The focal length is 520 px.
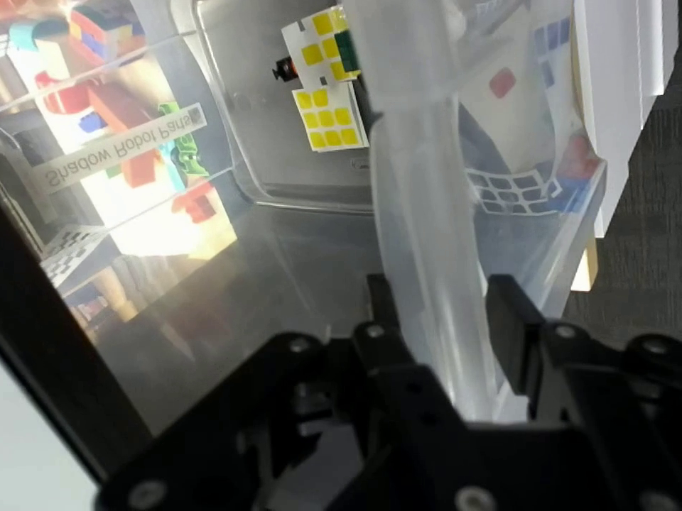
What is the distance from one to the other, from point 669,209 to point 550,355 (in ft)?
4.527

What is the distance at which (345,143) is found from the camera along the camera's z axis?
45.3cm

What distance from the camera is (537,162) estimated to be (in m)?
0.326

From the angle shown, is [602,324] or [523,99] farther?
[602,324]

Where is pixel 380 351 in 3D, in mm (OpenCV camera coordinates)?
(9, 22, 117)

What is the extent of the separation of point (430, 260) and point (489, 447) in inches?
2.29

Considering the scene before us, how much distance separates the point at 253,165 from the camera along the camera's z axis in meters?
0.528

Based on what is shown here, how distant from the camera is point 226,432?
9.1 centimetres

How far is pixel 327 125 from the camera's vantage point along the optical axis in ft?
1.488

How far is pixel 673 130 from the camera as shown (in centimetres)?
117.3

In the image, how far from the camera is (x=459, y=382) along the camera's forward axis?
15.9cm

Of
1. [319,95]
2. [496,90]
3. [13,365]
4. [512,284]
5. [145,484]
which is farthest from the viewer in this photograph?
[319,95]

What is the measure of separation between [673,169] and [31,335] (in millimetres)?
1404

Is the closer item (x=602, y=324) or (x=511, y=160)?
(x=511, y=160)

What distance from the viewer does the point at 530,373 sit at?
0.139 metres

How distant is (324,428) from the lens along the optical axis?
12.1 centimetres

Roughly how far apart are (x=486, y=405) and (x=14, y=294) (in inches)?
5.39

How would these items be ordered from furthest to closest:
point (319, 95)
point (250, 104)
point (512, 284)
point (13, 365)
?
point (250, 104) → point (319, 95) → point (512, 284) → point (13, 365)

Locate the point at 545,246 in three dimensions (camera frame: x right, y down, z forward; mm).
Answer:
(111, -5, 282)

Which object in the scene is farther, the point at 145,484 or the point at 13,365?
the point at 13,365

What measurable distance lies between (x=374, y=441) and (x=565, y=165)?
299mm

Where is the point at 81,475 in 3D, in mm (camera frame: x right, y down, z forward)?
(-70, 59, 141)
